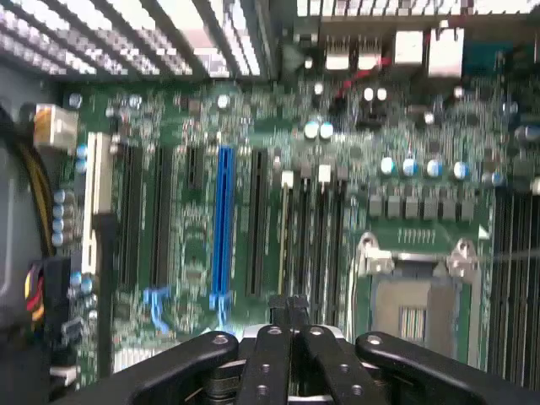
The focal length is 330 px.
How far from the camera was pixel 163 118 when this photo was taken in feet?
0.700

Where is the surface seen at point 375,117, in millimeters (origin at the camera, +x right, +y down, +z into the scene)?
(61, -52, 192)

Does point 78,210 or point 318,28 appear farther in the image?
point 78,210

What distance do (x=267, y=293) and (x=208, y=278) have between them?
38 millimetres

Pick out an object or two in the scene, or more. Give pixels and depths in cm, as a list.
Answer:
- empty processor socket [413, 313]: 19.5 cm
- motherboard [195, 254]: 21.1 cm

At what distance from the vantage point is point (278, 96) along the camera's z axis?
206mm

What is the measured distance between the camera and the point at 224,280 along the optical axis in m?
0.200

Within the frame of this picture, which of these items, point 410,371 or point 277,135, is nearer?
point 410,371

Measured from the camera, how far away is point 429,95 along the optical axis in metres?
0.197

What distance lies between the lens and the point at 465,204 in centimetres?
18.9

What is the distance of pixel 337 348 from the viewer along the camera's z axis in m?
0.096

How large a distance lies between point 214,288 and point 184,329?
1.47 inches

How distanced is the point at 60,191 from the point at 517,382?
30.0 cm

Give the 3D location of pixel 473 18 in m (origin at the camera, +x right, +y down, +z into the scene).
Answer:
(0.101, -0.093, 0.162)

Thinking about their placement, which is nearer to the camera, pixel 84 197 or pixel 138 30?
pixel 138 30

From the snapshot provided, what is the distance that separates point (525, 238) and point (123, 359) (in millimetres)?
250

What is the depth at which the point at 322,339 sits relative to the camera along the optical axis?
0.341 feet

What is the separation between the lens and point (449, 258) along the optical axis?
19.2 centimetres
